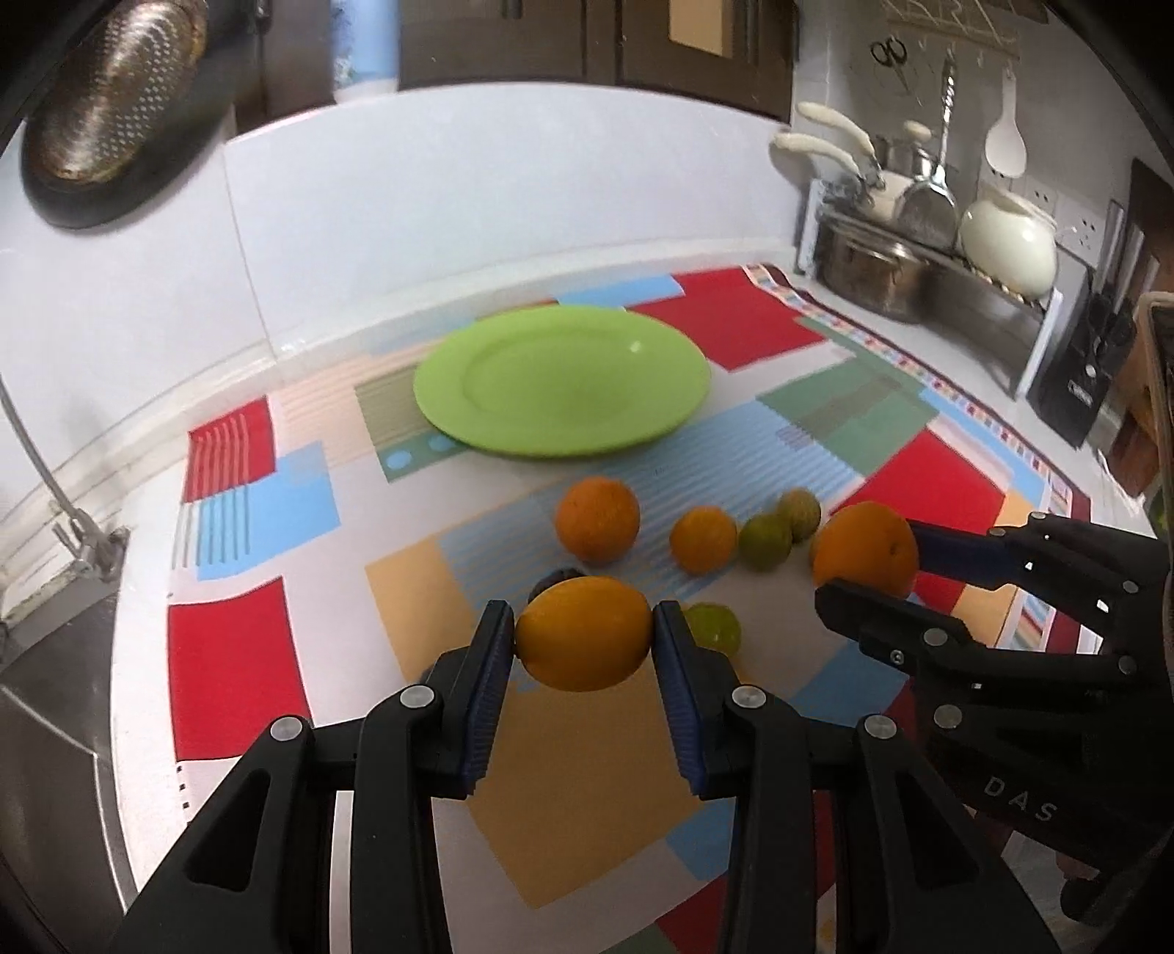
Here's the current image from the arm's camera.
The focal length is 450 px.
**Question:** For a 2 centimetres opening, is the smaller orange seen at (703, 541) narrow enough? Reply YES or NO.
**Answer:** NO.

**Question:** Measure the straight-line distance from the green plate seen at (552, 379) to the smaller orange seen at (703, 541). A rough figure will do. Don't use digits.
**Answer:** Nineteen centimetres.

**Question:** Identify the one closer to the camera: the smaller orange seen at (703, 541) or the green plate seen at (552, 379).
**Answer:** The smaller orange.

